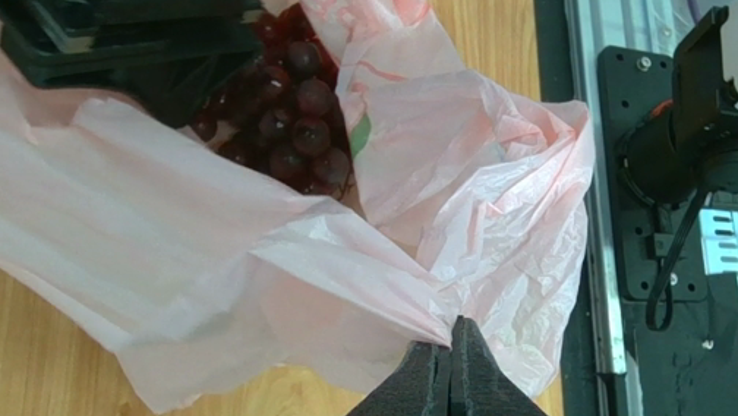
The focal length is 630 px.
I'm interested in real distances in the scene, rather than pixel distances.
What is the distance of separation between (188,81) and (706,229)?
1.240 ft

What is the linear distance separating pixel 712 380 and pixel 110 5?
421 mm

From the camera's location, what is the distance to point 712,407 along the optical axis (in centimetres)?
40.6

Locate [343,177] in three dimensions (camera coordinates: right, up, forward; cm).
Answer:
(-1.2, 1.5, 34.1)

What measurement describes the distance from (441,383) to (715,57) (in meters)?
0.308

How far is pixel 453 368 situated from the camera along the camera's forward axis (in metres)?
0.110

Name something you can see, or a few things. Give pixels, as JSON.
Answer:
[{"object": "plastic bag", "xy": [114, 238]}]

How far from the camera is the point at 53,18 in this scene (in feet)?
0.705

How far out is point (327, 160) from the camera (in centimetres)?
33.6

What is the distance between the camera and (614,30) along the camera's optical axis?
1.629 feet

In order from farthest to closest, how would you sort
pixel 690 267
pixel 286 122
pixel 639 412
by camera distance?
pixel 690 267, pixel 639 412, pixel 286 122

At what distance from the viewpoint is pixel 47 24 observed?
8.56 inches

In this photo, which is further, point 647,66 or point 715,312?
point 647,66

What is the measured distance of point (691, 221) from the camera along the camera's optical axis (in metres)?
0.426

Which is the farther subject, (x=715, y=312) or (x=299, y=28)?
(x=715, y=312)

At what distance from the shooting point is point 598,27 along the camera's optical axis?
19.47 inches

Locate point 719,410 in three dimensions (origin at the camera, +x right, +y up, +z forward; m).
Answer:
(0.247, -0.143, 0.407)

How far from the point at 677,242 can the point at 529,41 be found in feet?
0.610
